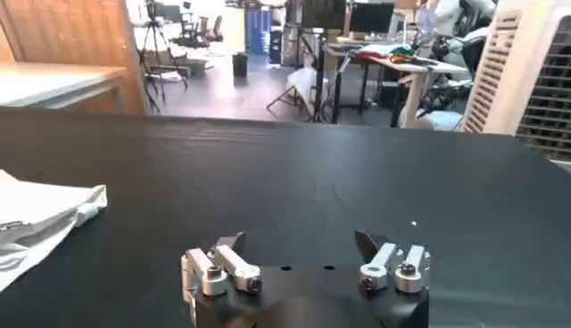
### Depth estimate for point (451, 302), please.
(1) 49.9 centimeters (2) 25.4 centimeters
2

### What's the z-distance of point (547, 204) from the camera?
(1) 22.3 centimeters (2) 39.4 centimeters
2

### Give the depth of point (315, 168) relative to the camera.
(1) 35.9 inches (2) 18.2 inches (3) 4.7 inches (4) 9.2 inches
2

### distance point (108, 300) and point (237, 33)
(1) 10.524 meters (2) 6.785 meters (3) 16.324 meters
2

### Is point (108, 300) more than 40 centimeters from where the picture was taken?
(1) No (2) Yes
1

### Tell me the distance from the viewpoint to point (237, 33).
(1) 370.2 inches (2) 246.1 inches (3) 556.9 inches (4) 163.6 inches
2

